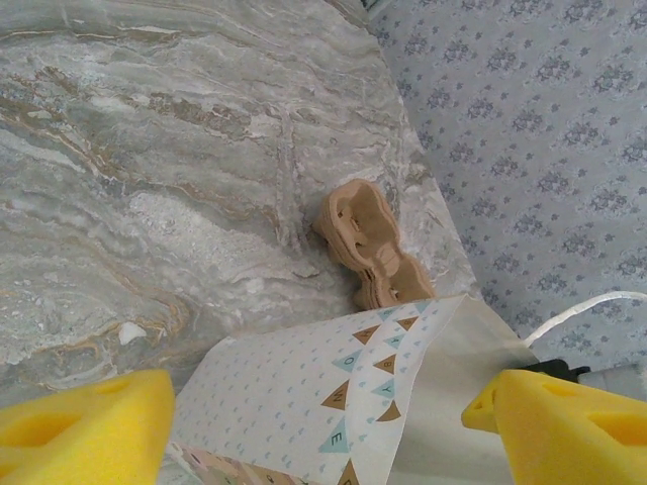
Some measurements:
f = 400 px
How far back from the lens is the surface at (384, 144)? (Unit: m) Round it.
0.67

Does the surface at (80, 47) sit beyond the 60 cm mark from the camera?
No.

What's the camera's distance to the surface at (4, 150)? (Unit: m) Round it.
0.32

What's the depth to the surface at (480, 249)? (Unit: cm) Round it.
80

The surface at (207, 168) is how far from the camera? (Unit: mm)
434

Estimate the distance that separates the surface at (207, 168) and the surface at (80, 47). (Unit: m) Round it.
0.16

